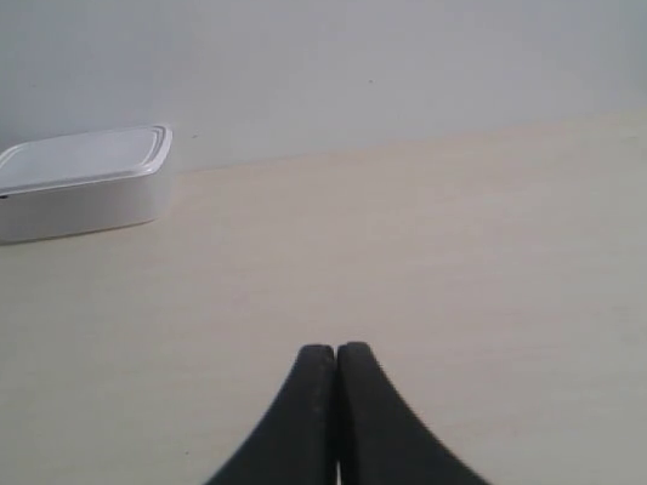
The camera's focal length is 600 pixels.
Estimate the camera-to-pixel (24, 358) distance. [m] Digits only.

0.450

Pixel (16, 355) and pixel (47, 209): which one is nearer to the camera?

pixel (16, 355)

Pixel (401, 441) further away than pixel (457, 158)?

No

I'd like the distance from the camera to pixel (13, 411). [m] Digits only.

0.402

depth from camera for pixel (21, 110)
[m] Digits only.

0.670

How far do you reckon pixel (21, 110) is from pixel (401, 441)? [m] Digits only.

0.706

